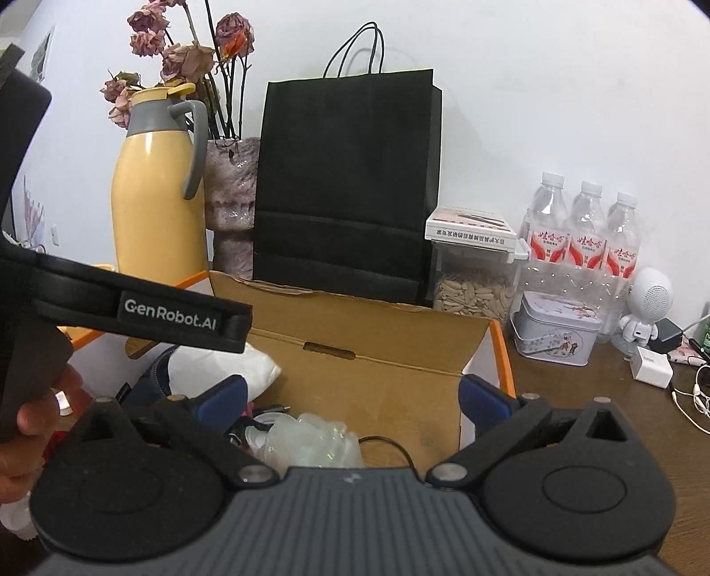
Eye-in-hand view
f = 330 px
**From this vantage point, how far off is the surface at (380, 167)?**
38.0 cm

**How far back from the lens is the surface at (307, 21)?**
43.0 cm

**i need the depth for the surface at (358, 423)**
26.0 cm

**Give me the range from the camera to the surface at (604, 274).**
36.7 cm

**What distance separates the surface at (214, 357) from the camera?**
25.0 cm

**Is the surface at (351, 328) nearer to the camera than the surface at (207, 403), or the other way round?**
the surface at (207, 403)

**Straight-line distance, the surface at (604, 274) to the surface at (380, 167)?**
34.3 cm

